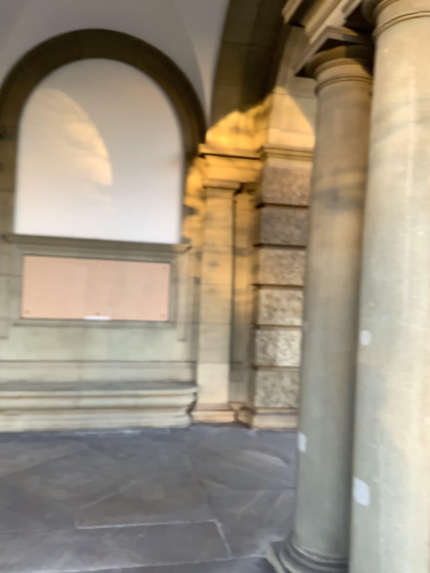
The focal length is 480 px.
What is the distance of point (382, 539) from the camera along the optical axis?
2027mm

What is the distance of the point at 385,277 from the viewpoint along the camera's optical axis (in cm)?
208

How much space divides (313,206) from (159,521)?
7.97ft

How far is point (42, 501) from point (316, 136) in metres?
3.27

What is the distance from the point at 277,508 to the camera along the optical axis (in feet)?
12.1

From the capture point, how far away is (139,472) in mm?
4285

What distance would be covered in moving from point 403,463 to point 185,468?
2817mm

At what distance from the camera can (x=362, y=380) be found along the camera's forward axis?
2129 millimetres

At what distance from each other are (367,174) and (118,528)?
110 inches

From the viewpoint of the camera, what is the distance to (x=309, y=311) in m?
2.79

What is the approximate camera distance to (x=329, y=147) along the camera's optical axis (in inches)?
109

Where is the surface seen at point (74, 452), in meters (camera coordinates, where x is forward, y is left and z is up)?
(4.75, 1.38, -1.69)

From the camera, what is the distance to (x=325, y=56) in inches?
111

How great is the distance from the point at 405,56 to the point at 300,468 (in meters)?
2.18

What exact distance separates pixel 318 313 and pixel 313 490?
0.99 meters

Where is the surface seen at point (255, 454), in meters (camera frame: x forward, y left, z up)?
(4.93, -0.42, -1.78)

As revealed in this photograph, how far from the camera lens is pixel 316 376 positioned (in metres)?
2.73

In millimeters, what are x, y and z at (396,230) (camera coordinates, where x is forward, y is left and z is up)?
(2051, -774, 211)
